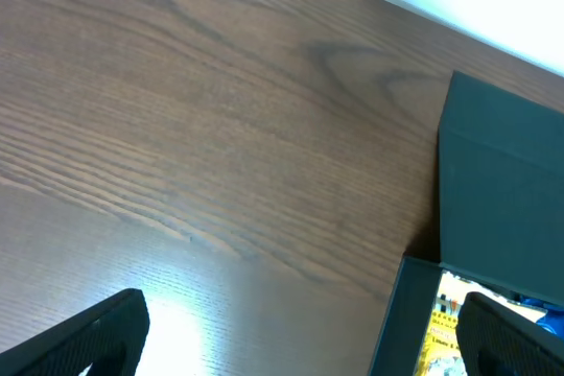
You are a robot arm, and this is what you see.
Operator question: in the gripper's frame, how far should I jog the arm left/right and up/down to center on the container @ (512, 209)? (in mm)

Right by 244 millimetres / down by 120 millimetres.

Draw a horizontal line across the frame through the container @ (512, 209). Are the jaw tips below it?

Yes.

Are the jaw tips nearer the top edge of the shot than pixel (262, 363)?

Yes.

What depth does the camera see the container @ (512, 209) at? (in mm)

388 millimetres.

